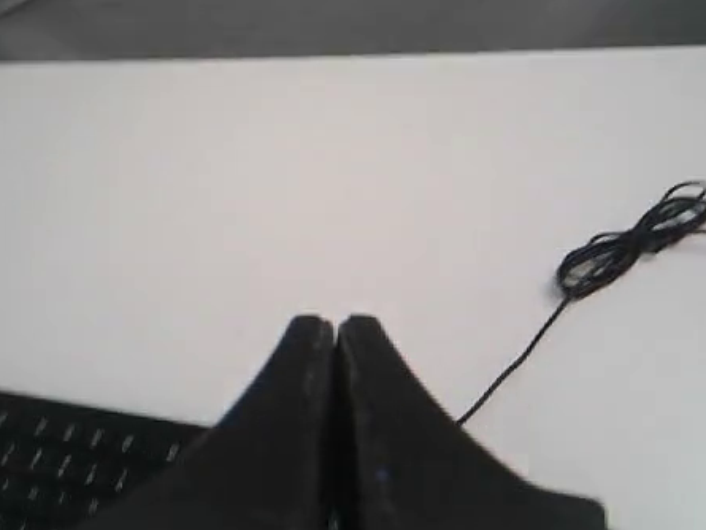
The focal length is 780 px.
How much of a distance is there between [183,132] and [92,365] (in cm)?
23.6

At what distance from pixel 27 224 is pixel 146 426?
259 millimetres

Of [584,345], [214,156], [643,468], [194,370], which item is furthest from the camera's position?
[214,156]

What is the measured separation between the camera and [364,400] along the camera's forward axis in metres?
0.091

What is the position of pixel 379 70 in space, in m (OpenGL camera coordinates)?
(0.024, 0.169, -0.668)

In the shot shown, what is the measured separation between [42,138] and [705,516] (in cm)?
58.8

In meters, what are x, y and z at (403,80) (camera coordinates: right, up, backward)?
(0.043, 0.156, -0.651)

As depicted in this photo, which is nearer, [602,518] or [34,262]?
[602,518]

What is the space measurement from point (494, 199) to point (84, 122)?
38.5cm

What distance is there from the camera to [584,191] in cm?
53.1

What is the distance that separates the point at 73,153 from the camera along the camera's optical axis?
67.0 centimetres

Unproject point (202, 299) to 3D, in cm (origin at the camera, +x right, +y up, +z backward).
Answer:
(-10.2, -2.3, -53.0)

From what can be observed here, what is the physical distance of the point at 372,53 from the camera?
123.4 cm

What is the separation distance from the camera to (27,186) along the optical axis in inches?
25.55

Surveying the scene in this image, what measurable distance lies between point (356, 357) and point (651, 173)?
478 mm

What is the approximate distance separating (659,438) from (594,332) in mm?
69

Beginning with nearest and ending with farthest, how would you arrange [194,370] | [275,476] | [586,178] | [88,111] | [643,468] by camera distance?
[275,476], [643,468], [194,370], [586,178], [88,111]

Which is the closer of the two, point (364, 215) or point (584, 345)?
point (584, 345)

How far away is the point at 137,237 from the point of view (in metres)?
0.582

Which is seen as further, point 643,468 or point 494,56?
point 494,56

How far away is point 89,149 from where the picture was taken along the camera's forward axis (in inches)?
26.28

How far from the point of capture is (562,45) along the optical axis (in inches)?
45.00

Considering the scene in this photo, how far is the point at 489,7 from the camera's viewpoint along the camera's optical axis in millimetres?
1128
